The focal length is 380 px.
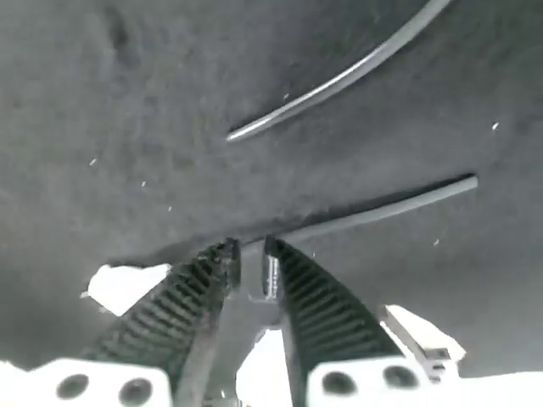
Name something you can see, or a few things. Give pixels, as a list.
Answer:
- thicker black cord (382, 210)
- thin black cord (338, 80)

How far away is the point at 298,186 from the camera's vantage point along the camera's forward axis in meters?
0.15

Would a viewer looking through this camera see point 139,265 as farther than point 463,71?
Yes

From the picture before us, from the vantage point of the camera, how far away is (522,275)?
19.3 cm

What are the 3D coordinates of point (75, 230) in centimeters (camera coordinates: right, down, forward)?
(-8.6, 1.1, 16.3)

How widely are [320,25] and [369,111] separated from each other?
33 millimetres

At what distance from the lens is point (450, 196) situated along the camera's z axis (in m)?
0.16

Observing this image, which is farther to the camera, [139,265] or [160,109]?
[139,265]

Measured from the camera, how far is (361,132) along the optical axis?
0.14 meters

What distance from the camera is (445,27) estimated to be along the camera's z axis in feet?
0.37

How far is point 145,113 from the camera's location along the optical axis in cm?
12.8

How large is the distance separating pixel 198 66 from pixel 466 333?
0.21 m

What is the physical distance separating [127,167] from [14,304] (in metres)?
0.12

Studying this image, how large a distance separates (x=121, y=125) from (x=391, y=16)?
93mm

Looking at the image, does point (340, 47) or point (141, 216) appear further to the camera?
point (141, 216)

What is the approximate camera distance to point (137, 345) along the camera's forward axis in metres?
0.09

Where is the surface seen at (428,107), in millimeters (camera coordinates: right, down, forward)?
(50, -32, 129)

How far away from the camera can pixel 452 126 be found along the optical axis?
134mm
